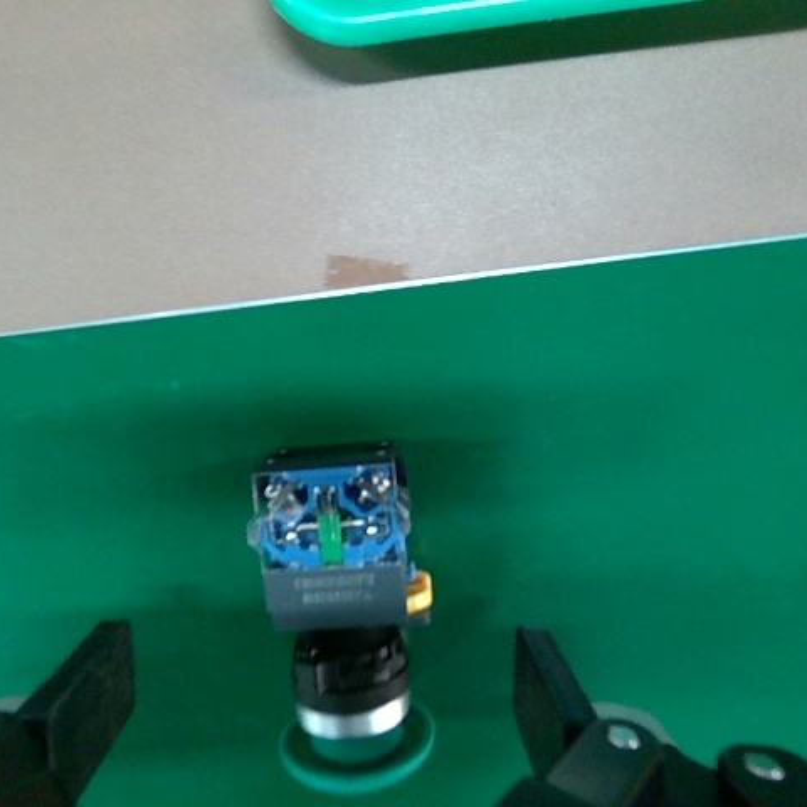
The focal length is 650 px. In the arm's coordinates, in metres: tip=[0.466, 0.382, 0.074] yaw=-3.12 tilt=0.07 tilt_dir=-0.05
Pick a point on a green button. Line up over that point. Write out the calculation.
Green button: pixel (332, 580)
Going straight down, the gripper lands at: (329, 643)
Offset right in the image: about 0.002 m
Offset up in the image: about 0.022 m
Image right, in the arm's axes = (cos(yaw), sin(yaw)) = (cos(-3.12), sin(-3.12)) = (-1.000, -0.022)
Image up, in the arm's axes = (-sin(yaw), cos(yaw)) = (0.022, -1.000)
Move = offset right * image right + offset up * image up = 0.002 * (-1.000, -0.022) + 0.022 * (0.022, -1.000) = (-0.002, -0.022) m
Goal = tip + move = (0.466, 0.382) + (-0.002, -0.022) = (0.464, 0.360) m
Distance to move = sqrt((-0.002)^2 + (-0.022)^2) = 0.022 m
Lined up to begin with (within 0.02 m)? 0.022 >= 0.02, so no
